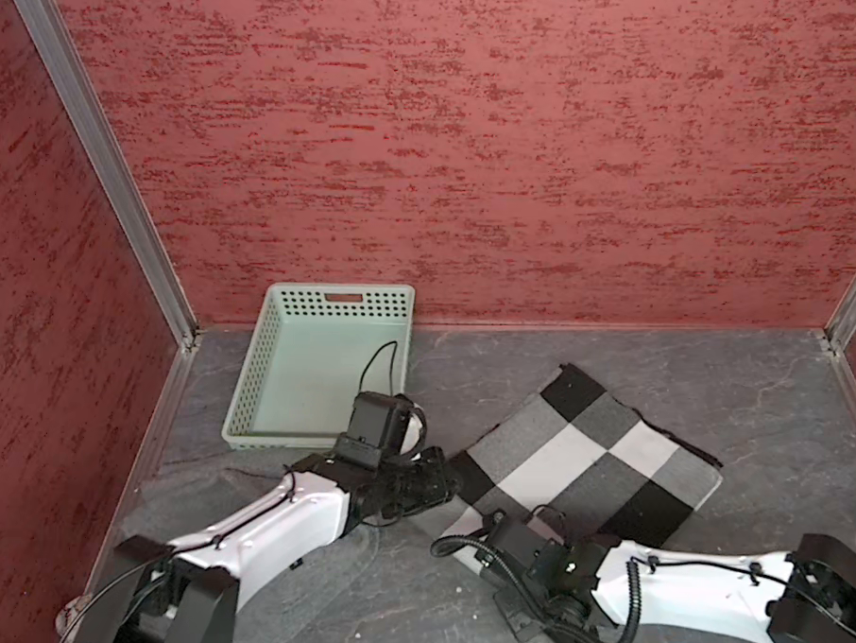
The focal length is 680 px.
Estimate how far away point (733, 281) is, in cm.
118.1
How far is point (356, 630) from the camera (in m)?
0.892
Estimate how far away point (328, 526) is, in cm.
62.8
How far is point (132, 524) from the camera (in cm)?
95.2
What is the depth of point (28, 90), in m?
0.849
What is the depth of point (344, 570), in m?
0.922
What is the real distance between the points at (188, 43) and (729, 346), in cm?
96.4
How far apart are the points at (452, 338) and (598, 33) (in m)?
0.550
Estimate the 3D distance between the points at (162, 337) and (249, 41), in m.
0.560
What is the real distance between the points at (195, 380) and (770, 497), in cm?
95.3
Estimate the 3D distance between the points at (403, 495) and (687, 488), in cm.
46.4
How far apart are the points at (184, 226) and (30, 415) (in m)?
0.398
